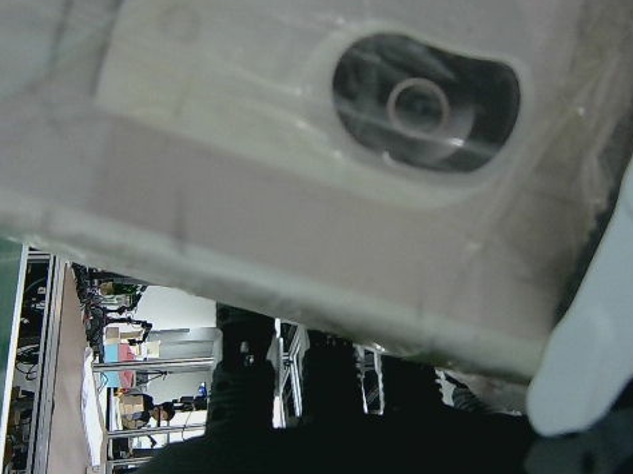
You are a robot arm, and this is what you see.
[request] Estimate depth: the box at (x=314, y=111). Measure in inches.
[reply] ~4.7 in.
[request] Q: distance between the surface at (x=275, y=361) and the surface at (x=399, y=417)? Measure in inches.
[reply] ~2.2 in.
